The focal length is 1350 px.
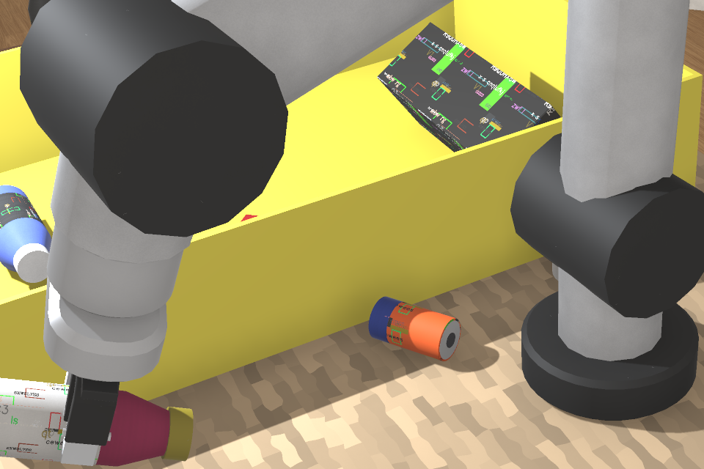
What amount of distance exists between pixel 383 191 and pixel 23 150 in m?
0.446

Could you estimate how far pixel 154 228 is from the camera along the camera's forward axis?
60.9 centimetres

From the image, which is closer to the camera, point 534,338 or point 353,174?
point 534,338

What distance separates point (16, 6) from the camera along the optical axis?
4009 millimetres

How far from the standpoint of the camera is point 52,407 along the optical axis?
0.737 metres

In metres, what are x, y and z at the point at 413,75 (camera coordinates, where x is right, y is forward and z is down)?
(0.056, 1.220, -0.144)

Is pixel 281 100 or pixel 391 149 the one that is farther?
pixel 391 149

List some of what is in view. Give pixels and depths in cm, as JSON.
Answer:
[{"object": "bottle", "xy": [130, 431], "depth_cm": 74.7}]

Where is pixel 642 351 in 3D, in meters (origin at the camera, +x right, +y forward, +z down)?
(0.200, 0.929, 0.081)

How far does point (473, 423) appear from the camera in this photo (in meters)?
0.937

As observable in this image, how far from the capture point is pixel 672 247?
870 mm

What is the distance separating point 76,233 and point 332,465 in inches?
13.07

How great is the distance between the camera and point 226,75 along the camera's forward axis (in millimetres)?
591

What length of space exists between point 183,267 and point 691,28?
2.823m

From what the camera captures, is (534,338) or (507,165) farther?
(507,165)

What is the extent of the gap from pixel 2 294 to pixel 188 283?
234 mm

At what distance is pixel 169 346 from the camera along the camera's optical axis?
0.971 meters

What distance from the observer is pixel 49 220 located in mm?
1205
